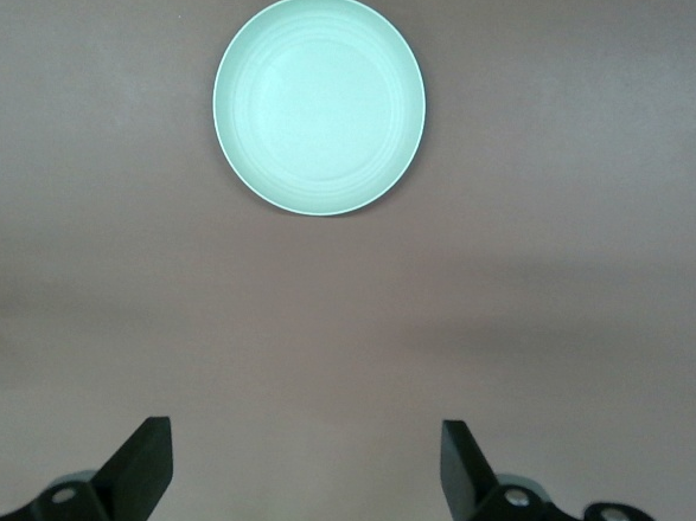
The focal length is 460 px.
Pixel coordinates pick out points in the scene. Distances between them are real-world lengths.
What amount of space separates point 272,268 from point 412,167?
0.669ft

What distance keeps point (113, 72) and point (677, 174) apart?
653 millimetres

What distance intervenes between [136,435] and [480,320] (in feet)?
1.620

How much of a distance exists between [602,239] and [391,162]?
271 millimetres

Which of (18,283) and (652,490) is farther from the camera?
(652,490)

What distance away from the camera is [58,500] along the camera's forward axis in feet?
0.332

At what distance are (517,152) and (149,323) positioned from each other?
489 millimetres

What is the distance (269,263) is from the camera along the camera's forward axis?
0.554m

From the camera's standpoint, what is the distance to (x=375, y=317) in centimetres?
57.0

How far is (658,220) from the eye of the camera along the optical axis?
0.544 meters

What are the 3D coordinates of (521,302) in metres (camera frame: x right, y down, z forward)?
(0.213, 0.052, 0.566)

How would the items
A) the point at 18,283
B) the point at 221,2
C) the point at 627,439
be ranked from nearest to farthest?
1. the point at 221,2
2. the point at 18,283
3. the point at 627,439

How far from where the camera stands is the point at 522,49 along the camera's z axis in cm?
50.1

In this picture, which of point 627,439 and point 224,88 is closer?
point 224,88

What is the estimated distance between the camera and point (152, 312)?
568 millimetres

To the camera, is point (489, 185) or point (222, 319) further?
point (222, 319)

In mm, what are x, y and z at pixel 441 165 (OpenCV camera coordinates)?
(107, -109, 529)

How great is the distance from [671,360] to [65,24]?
2.697 ft

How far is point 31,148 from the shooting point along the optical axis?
0.522m

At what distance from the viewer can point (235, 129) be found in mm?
507

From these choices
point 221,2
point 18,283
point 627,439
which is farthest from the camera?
point 627,439

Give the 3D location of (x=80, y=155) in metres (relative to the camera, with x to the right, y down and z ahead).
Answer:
(-0.311, -0.122, 0.524)

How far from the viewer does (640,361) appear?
1.916 feet
